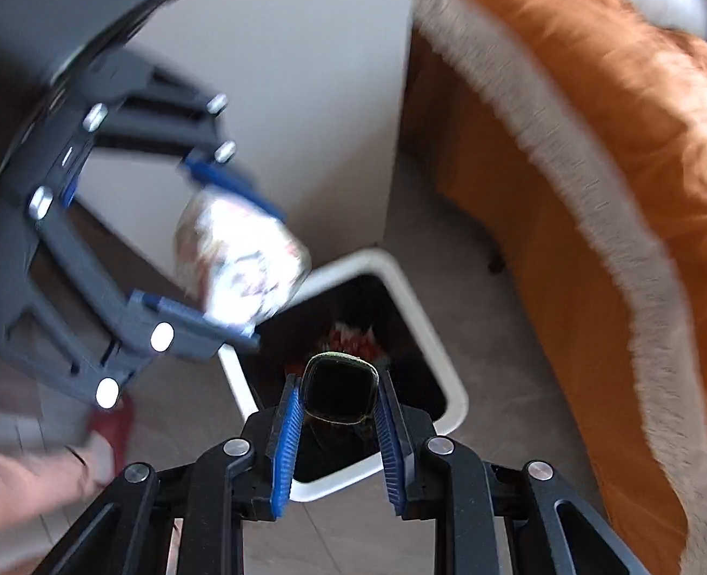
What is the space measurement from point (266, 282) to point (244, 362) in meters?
0.26

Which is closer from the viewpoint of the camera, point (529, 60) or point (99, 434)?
point (529, 60)

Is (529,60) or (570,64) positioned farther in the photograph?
(529,60)

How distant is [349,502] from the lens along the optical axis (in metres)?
0.51

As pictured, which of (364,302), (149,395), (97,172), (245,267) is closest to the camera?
(245,267)

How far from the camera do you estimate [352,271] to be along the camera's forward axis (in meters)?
0.35

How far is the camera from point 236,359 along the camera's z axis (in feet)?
1.06

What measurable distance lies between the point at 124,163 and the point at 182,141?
0.542ft

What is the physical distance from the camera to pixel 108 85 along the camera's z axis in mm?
81

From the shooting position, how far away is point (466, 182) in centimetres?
51.0

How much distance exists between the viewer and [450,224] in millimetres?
722

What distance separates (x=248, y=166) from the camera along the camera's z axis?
0.30m

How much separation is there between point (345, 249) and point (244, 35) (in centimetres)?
41.3

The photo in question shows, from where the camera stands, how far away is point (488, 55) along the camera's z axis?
0.30 m

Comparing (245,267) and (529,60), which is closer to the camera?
(245,267)

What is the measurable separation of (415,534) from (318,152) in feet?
2.08

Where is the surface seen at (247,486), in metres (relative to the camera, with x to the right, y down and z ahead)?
(-0.024, 0.045, 0.062)

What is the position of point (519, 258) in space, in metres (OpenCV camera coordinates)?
(0.261, -0.047, 0.475)

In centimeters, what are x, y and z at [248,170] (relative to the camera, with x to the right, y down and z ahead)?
(-10.4, -12.0, 30.9)

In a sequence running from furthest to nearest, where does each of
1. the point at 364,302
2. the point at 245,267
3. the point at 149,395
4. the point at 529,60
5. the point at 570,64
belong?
1. the point at 149,395
2. the point at 364,302
3. the point at 529,60
4. the point at 570,64
5. the point at 245,267

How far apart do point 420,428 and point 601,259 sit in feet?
1.09

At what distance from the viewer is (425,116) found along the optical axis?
20.35 inches

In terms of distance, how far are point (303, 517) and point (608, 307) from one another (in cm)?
58.5
